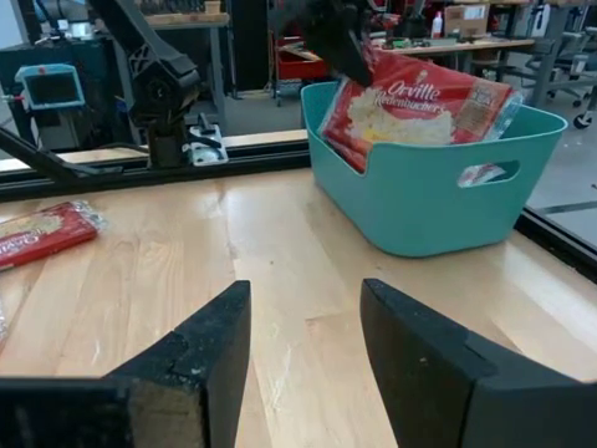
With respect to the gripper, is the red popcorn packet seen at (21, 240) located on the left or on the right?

left

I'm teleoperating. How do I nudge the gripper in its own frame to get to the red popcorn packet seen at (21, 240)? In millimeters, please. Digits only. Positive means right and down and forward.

-268, 106, 290

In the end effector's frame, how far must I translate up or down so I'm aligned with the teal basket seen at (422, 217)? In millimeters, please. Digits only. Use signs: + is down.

62

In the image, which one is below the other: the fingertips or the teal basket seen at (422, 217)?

the fingertips

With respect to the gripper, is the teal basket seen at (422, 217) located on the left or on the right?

right

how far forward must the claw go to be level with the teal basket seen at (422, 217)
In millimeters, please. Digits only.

240

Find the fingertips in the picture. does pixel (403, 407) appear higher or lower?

lower

